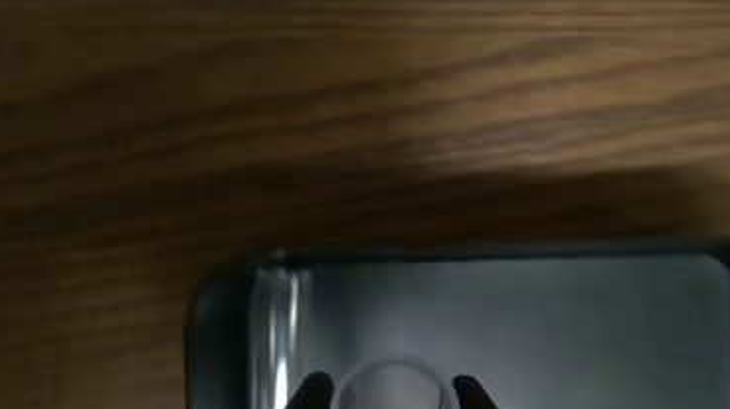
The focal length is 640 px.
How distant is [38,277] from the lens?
0.677 ft

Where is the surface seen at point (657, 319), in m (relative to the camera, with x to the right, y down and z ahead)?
(0.100, 0.039, 0.216)

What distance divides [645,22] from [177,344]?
0.634ft

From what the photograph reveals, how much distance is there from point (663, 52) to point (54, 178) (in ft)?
0.687

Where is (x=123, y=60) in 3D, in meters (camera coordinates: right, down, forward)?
(-0.079, -0.047, 0.210)

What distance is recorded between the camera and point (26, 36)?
20.9cm

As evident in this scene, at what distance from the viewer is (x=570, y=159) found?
0.709ft

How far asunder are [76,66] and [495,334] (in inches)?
6.42

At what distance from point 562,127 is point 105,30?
0.510ft

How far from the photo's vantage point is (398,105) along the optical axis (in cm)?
21.3

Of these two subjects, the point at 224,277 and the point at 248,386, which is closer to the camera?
the point at 224,277

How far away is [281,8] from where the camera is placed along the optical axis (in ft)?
0.698

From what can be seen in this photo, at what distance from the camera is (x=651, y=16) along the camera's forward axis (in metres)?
0.219

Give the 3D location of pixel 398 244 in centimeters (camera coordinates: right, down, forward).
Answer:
(1.1, 1.3, 21.1)

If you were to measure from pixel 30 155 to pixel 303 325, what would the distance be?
10.2 centimetres

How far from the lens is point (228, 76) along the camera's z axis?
0.689 feet

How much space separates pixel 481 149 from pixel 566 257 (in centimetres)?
4.6

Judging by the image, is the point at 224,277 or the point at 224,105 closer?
the point at 224,277

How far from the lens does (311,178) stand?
21.2 centimetres

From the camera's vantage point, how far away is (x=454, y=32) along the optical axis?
0.216m
